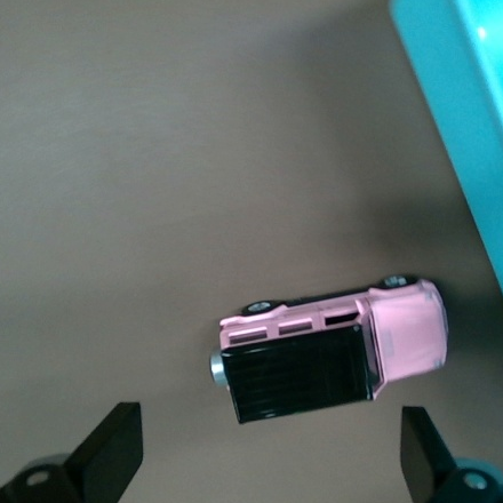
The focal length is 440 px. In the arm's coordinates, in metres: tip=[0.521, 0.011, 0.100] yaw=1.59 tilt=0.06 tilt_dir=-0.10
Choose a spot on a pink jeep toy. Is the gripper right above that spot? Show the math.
Pink jeep toy: at (308, 353)
Where the gripper would land: (283, 348)
Error right in the picture ≈ 0.013 m
Error up in the picture ≈ -0.003 m
Picture right, in the arm's axes = (cos(yaw), sin(yaw)) = (cos(1.59), sin(1.59)) = (-0.019, 1.000)
Picture up, in the arm's axes = (-sin(yaw), cos(yaw)) = (-1.000, -0.019)
Move = error right · picture right + error up · picture up = 0.013 · (-0.019, 1.000) + (-0.003) · (-1.000, -0.019) = (0.003, 0.013) m
Target = tip + move = (0.521, 0.011) + (0.003, 0.013) = (0.524, 0.024) m
Distance to move = √(0.003² + 0.013²) = 0.013 m
Lined up (within 0.02 m)? 0.013 < 0.02, so yes
